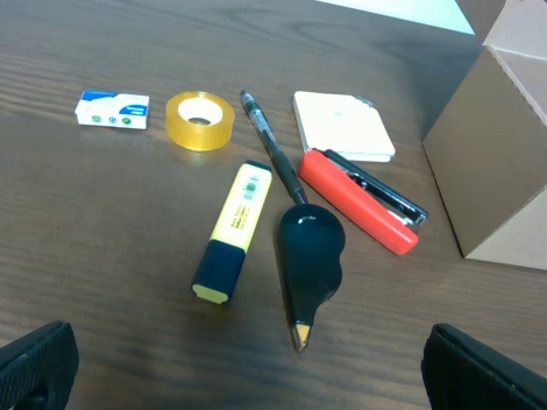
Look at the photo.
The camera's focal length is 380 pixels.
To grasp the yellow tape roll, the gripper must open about 5 centimetres.
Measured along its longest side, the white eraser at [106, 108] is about 5 centimetres.
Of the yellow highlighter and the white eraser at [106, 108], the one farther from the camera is the white eraser.
